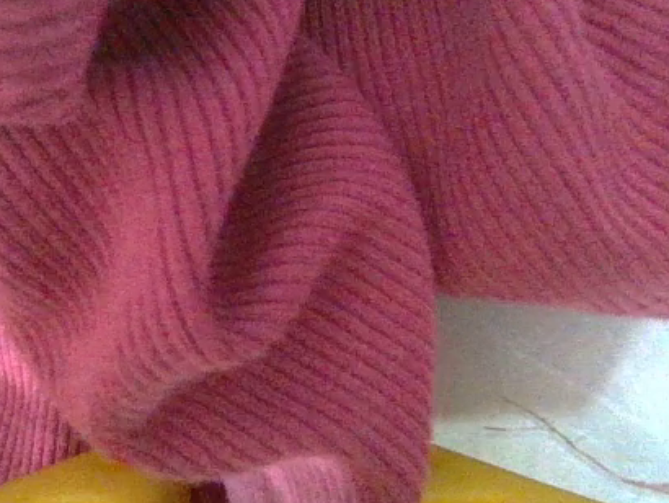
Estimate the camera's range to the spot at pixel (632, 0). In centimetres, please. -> 6.6 cm
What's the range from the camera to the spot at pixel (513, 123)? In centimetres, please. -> 6.8 cm
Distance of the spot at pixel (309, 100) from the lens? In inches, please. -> 2.6 in
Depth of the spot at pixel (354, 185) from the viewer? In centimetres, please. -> 6.6 cm
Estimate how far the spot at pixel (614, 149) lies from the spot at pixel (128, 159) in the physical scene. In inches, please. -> 2.0 in
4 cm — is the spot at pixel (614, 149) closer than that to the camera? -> no
